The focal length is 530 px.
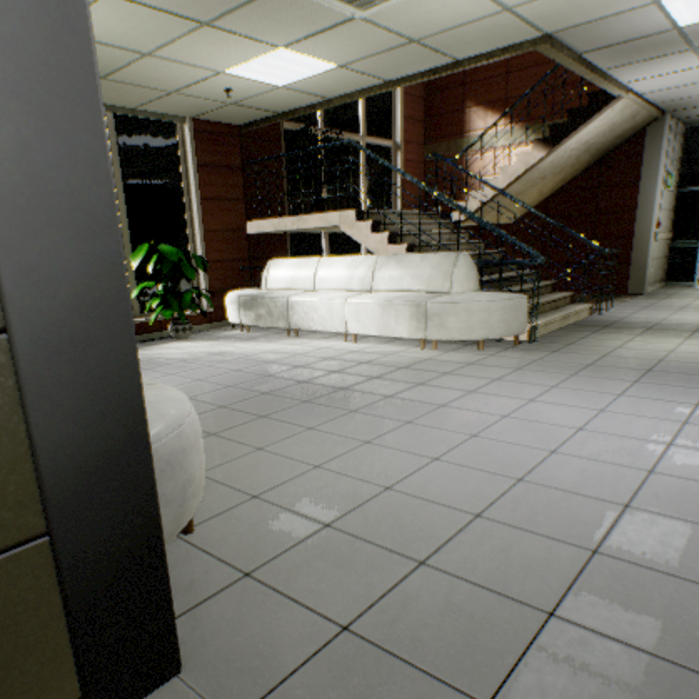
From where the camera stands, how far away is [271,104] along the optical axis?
815cm

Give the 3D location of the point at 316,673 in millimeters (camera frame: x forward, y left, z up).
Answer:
(1533, 103, -992)

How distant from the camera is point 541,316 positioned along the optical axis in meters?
7.76

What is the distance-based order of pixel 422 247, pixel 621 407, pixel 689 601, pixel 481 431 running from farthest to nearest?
pixel 422 247, pixel 621 407, pixel 481 431, pixel 689 601

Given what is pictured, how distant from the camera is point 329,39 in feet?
19.2

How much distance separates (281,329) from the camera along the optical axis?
8.73 metres

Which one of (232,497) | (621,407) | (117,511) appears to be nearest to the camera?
(117,511)

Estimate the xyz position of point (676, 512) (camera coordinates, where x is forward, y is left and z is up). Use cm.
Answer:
(253, -148, -76)

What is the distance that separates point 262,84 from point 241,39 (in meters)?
1.56

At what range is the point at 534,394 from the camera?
14.8 feet

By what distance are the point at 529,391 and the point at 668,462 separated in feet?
5.18

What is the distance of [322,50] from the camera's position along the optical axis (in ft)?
20.3

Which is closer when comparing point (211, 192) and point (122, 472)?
point (122, 472)

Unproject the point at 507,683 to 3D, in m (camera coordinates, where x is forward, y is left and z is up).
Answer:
(1.51, -0.46, -0.98)

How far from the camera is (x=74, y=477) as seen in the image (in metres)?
1.23

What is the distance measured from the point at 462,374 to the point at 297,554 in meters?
3.42

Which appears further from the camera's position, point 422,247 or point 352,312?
point 422,247

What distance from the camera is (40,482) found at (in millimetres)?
1173

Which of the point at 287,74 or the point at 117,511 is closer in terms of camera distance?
the point at 117,511

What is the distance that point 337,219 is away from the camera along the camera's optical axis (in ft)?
27.5

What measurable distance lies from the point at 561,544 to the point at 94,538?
1.86 meters

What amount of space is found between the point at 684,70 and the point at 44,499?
9.67 metres

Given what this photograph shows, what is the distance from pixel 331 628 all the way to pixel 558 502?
1.41 metres
